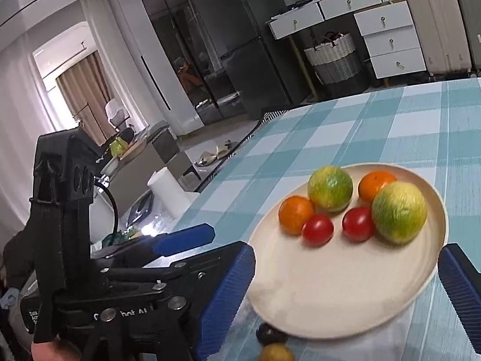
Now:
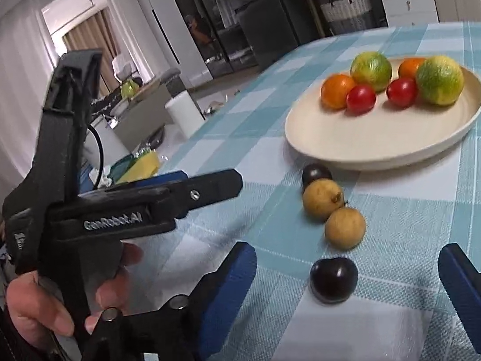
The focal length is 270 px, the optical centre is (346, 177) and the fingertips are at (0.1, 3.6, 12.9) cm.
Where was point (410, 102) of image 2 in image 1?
[368, 236]
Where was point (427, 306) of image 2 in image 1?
out of view
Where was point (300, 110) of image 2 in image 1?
[259, 235]
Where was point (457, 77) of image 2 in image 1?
[417, 215]
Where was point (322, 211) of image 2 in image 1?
out of view
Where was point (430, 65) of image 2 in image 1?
[385, 203]
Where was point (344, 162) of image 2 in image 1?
[294, 334]
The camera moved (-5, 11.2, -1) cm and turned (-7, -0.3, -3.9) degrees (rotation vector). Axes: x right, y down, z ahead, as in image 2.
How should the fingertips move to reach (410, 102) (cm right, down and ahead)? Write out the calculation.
Match in image 1: (368, 236)
Lens distortion: small
With the camera's turn undone = (368, 236) rotated by (7, 0.3, 3.9) degrees = (366, 204)
Parallax in y = 204 - 102 = 102 px
Pixels from centre = 204 - 177 = 27 px
Depth = (focal length × move down - pixels from centre × move ahead) / parallax = (270 × 11.2 - 27 × (-1)) / 102 = (3024 - (-27)) / 102 = 3051 / 102 = 29.9 cm
Right of the camera ≈ 7.4 cm
Down from the camera ≈ -8.7 cm
From the fingertips = (right, down, depth) - fingertips = (7.4, -8.7, 29.9) - (0.1, 3.6, 12.9) = (7.3, -12.3, 17.0) cm
Would the fingertips close on that exact spot? no
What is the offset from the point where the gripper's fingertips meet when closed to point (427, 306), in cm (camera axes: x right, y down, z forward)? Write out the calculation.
Match in image 1: out of view, so can't triangulate
Depth by eye ≈ 14.6 cm
Right of the camera ≈ 4.9 cm
Down from the camera ≈ 7.8 cm
From the fingertips = (right, down, depth) - fingertips = (4.9, 7.8, 14.6) - (0.1, 3.6, 12.9) = (4.8, 4.2, 1.7) cm
Would the fingertips close on that exact spot? no
